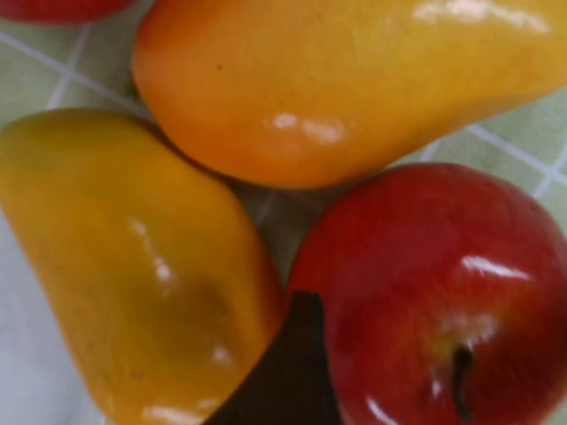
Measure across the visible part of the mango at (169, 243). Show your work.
Actual size ≈ 6.2 cm
Opposite edges: (49, 300), (242, 209)
Size in pixels = √((242 - 49)² + (300 - 209)²) = 213 px
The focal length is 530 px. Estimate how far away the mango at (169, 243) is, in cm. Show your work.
Depth = focal length × actual size / size in pixels = 530 × 6.2 / 213 = 15.4 cm
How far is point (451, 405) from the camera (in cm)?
12.6
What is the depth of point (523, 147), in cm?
17.7
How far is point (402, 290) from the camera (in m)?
0.12
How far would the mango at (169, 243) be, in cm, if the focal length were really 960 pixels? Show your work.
Depth = focal length × actual size / size in pixels = 960 × 6.2 / 213 = 27.9 cm
